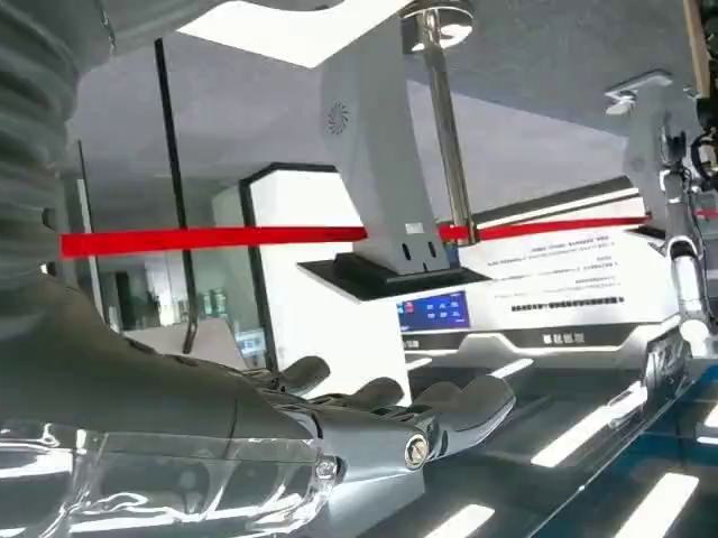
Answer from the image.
Q: Is the surface at (297, 128) nearer to the point the photo was taken from than the surface at (246, 164)?
A: yes
Q: Is the surface at (590, 360) nearer to the point the photo was taken from than the surface at (111, 249)?
A: no
Q: Is the surface at (505, 54) nearer to the point the photo was taken from than the surface at (664, 77)?
A: yes
